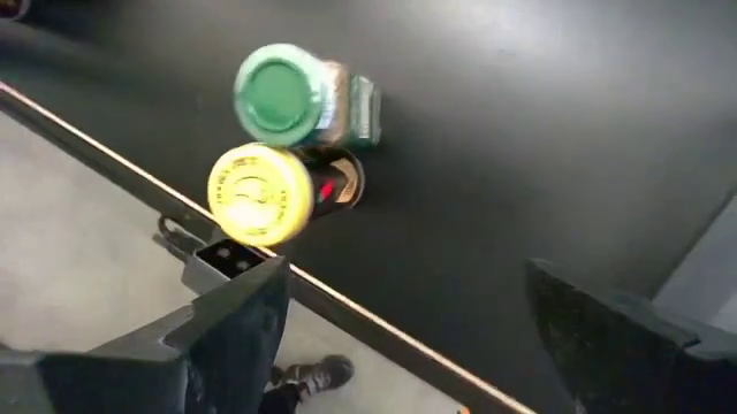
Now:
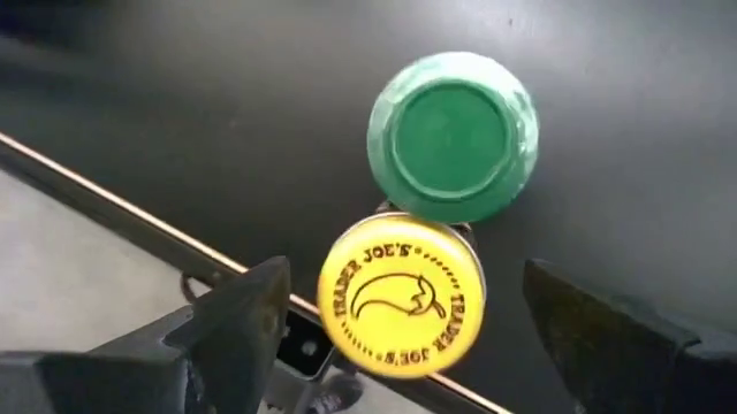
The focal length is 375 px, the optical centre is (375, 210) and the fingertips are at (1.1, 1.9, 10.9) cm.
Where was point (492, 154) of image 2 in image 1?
[297, 103]
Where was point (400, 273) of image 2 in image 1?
[252, 175]
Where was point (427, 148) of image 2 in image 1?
[266, 101]
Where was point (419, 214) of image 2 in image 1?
[266, 141]
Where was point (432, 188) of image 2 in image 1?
[270, 125]
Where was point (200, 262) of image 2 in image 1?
[175, 206]
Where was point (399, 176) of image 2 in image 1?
[253, 120]
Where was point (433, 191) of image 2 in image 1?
[271, 126]
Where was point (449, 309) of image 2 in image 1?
[278, 197]
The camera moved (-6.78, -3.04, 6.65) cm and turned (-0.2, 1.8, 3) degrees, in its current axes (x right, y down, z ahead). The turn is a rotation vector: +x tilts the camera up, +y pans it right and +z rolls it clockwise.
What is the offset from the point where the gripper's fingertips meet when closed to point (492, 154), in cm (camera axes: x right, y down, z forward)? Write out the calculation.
Same point in image 1: (297, 103)
Lens distortion: small
Without the rotation = (297, 103) rotated by (0.2, -1.8, -3) degrees = (279, 105)
Parallax in x = 279 − 492 = -213 px
Pixels from centre = 279 − 375 = -96 px
Depth = (focal length × move right − pixels from centre × move ahead) / parallax = (375 × (-6.78) − (-96) × 6.65) / (-213) = (-2542.5 − (-638.4)) / (-213) = -1904.1 / (-213) = 8.9 cm
Right of the camera = (x − centre x) × depth / focal length = (492 − 375) × 8.9 / 375 = 2.8 cm
Down from the camera = (y − centre y) × depth / focal length = (154 − 210) × 8.9 / 375 = -1.3 cm
From the fingertips = (right, down, depth) − fingertips = (2.8, -1.3, 8.9) − (1.1, 1.9, 10.9) = (1.7, -3.2, -2.0) cm
Between the fingers? no
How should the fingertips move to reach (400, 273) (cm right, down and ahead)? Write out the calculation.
Same point in image 1: (252, 175)
Lens distortion: small
Without the rotation = (252, 175) rotated by (0.2, -1.8, -3) degrees = (237, 180)
Parallax in x = 237 − 400 = -163 px
Pixels from centre = 237 − 375 = -138 px
Depth = (focal length × move right − pixels from centre × move ahead) / parallax = (375 × (-6.78) − (-138) × 6.65) / (-163) = (-2542.5 − (-917.7)) / (-163) = -1624.8 / (-163) = 10.0 cm
Right of the camera = (x − centre x) × depth / focal length = (400 − 375) × 10.0 / 375 = 0.7 cm
Down from the camera = (y − centre y) × depth / focal length = (273 − 210) × 10.0 / 375 = 1.7 cm
From the fingertips = (right, down, depth) − fingertips = (0.7, 1.7, 10.0) − (1.1, 1.9, 10.9) = (-0.4, -0.2, -0.9) cm
Between the fingers? yes
